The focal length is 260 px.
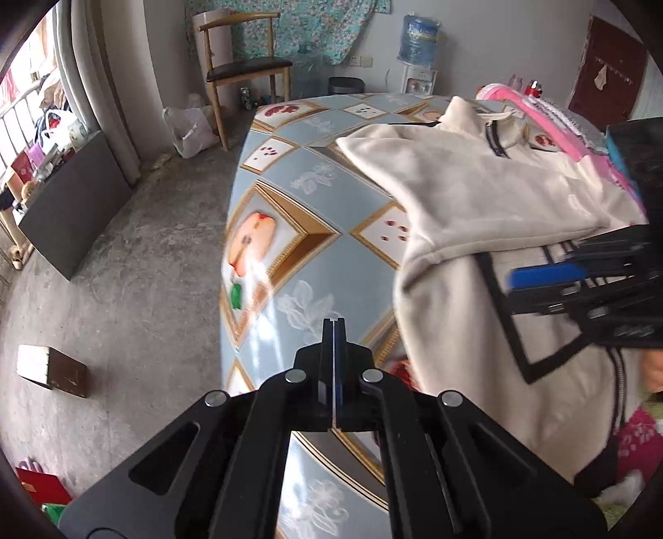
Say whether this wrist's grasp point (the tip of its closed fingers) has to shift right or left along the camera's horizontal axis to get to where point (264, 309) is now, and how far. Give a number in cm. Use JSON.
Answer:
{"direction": "left", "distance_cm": 5.2}

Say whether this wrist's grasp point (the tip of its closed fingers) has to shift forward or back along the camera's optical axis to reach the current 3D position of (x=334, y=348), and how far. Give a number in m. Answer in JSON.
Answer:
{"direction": "back", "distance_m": 0.033}

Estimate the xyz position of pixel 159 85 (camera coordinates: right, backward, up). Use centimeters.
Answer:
(-91.8, -85.2, 94.5)

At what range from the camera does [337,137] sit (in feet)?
1.066

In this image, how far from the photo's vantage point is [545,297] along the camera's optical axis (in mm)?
111

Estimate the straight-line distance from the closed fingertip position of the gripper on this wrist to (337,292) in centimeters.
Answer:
6.0

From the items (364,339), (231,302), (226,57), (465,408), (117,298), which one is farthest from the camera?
(226,57)

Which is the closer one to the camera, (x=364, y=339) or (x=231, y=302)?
(x=364, y=339)

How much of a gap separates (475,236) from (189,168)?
1.293 m

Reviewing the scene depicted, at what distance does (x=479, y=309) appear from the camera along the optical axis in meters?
0.173

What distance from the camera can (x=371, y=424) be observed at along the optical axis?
0.224 feet

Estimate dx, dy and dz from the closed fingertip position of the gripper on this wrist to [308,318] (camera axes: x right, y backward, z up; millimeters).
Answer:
(-17, -46, -4)

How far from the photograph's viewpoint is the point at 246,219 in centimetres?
25.4

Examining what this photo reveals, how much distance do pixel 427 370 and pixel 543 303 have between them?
8.5cm

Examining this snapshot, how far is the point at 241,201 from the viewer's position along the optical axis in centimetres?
27.7

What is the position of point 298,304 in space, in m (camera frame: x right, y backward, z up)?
(-0.025, -0.183, -0.030)

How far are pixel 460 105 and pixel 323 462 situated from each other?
1.589ft

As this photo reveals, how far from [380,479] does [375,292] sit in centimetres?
13.5

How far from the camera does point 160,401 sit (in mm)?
507

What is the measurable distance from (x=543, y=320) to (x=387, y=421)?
0.204 metres

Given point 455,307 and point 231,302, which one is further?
point 231,302

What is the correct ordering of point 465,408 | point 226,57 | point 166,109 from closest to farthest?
point 465,408, point 166,109, point 226,57

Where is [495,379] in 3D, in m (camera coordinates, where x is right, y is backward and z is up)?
(0.116, -0.141, -0.082)

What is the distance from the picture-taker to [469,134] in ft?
1.102

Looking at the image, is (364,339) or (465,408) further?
(364,339)

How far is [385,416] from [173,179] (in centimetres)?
132.5

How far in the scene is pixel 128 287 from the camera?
68.9 centimetres
